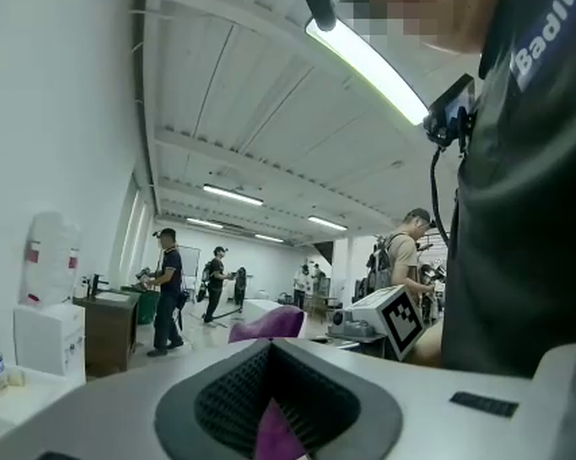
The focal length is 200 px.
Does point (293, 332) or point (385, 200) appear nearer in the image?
point (293, 332)

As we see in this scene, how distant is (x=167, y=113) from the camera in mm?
2217

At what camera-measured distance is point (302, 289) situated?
485.2 centimetres

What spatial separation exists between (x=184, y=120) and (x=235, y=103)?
0.811 metres

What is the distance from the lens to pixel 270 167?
3.285 m

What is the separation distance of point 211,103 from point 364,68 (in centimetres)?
174.4

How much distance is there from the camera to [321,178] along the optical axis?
3.473 meters

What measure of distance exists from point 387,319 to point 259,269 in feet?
15.766

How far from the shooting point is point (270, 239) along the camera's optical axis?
5.080m

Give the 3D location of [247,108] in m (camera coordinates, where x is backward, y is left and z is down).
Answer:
(-2.181, 0.453, -1.438)

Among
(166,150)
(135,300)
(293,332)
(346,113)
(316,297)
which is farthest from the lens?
(316,297)

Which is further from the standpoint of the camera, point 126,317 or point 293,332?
point 126,317

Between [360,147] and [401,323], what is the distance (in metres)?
2.812

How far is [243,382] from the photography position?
0.243 ft

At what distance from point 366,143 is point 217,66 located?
1965 mm

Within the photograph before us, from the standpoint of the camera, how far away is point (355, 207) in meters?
4.109

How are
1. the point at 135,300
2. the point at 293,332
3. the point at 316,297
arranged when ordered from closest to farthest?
the point at 293,332 < the point at 135,300 < the point at 316,297

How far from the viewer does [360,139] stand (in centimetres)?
247.1

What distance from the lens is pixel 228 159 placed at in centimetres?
295.7

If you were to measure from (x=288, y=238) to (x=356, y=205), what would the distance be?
1.908 meters

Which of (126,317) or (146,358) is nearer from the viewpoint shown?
(126,317)

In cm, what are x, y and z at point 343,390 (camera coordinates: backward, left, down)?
(-6.0, -2.1, 5.7)

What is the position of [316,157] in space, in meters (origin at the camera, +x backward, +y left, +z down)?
(-2.954, -0.428, -1.085)
